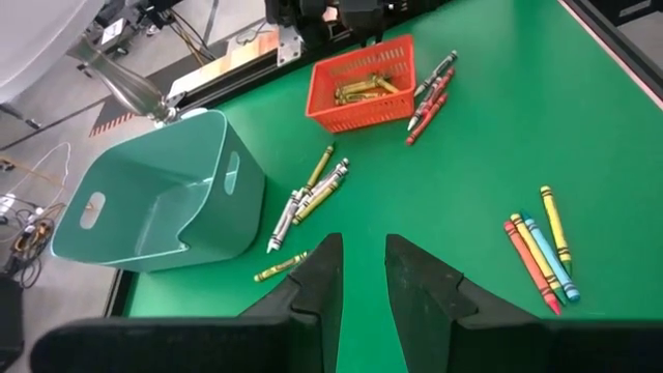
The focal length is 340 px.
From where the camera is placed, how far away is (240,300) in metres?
0.42

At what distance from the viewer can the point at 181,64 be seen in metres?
2.96

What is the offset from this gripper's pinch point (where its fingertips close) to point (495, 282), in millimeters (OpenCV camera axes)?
(142, 68, 204)

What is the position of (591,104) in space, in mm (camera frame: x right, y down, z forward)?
(280, -93, 362)

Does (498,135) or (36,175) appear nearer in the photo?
(498,135)

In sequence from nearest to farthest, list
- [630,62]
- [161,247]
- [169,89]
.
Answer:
[630,62], [161,247], [169,89]

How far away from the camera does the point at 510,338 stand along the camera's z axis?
42 mm

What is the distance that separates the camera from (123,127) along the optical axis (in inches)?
111.23

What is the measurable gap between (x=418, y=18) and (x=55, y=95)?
16.029 ft

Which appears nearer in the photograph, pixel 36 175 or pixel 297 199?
pixel 297 199

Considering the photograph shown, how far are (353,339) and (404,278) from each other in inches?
11.44

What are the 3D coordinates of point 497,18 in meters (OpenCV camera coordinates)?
(0.239, -0.251, 0.486)

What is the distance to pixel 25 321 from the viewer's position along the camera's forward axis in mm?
2040

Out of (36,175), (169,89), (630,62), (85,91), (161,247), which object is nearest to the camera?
(630,62)

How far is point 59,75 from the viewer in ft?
13.99

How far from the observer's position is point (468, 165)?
387 mm

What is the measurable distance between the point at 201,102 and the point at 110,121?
9.552 feet

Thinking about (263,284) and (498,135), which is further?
(263,284)

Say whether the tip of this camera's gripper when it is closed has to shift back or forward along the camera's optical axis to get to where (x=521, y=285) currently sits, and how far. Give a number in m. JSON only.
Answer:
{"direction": "forward", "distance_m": 0.194}

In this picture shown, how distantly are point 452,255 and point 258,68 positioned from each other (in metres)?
0.54

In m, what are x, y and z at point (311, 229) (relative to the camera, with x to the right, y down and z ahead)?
(-0.030, 0.051, 0.434)

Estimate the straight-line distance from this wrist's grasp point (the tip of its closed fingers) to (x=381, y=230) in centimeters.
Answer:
28.6

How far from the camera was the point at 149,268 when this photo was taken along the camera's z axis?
488mm

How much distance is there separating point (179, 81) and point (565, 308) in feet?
2.80

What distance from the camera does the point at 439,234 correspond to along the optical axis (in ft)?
1.18

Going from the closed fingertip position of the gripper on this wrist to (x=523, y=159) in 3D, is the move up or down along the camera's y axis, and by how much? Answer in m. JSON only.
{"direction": "up", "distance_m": 0.052}

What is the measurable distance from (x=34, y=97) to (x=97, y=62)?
5162mm
